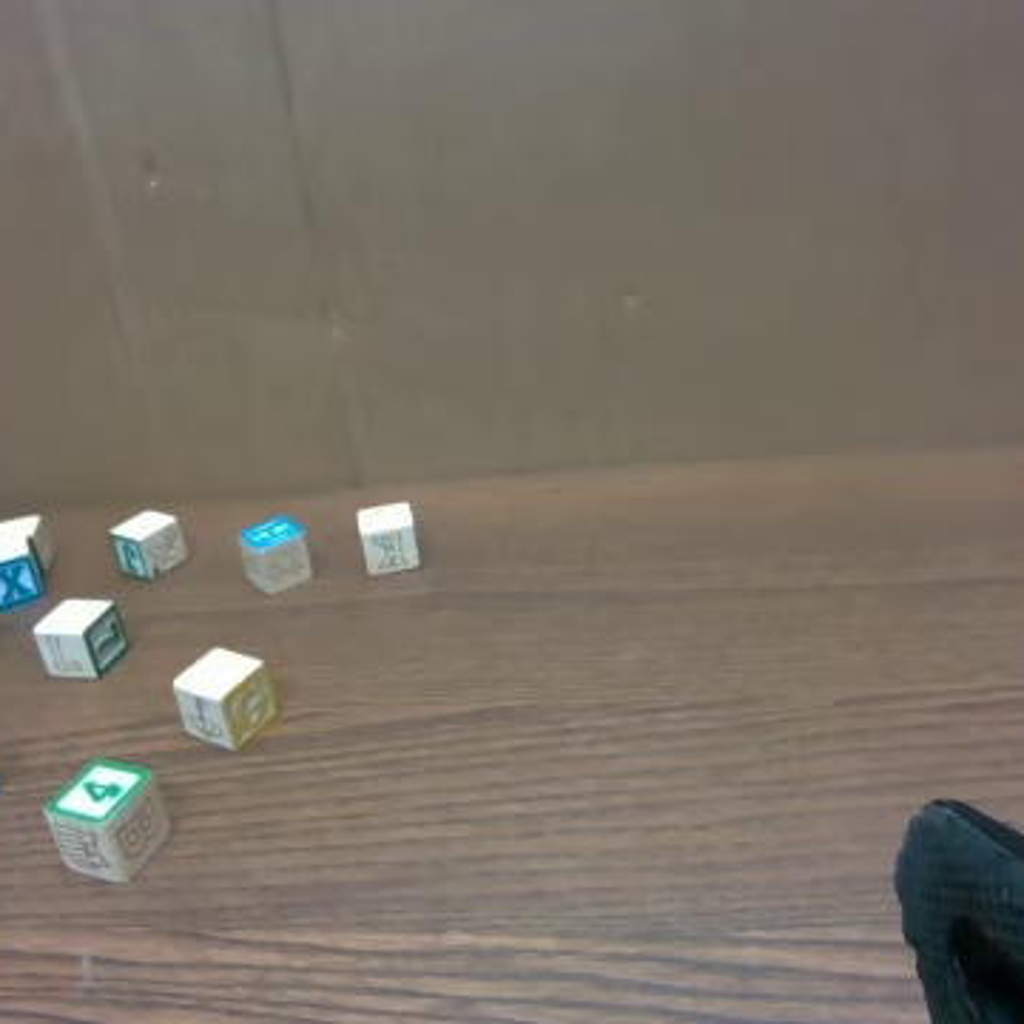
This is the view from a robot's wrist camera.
For someone looking through this camera's viewfinder, is the white teal-sided wooden cube at (106, 812) on their right or left?
Answer:
left
For a grab at the centre of this view, which way would the grab be too far relative to the white teal-sided wooden cube at (106, 812), left or right?
Answer:
right
